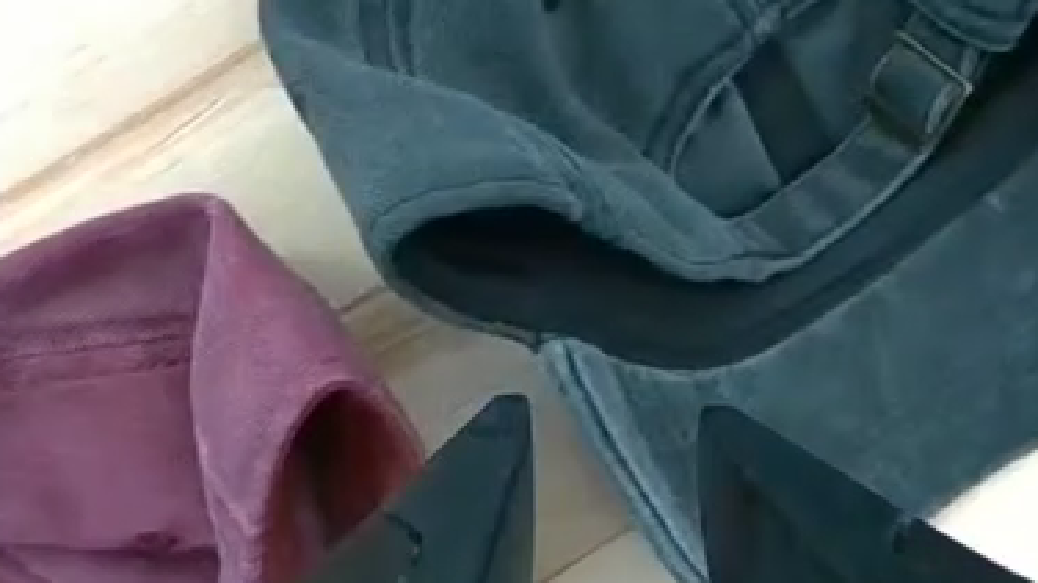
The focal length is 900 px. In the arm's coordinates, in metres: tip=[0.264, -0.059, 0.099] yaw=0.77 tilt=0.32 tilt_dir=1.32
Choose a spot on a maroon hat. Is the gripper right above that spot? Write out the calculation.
Maroon hat: at (17, 443)
Spot straight below the gripper: (557, 371)
Error right in the picture ≈ -0.091 m
Error up in the picture ≈ -0.020 m
Picture right, in the arm's axes = (cos(yaw), sin(yaw)) = (cos(0.77), sin(0.77)) = (0.718, 0.696)
Picture up, in the arm's axes = (-sin(yaw), cos(yaw)) = (-0.696, 0.718)
Move = error right × picture right + error up × picture up = -0.091 × (0.718, 0.696) + (-0.020) × (-0.696, 0.718) = (-0.051, -0.078) m
New position = tip + move = (0.264, -0.059) + (-0.051, -0.078) = (0.213, -0.137) m
Length of the move = √((-0.051)² + (-0.078)²) = 0.093 m
Lined up (within 0.02 m)? 0.093 ≥ 0.02, so no
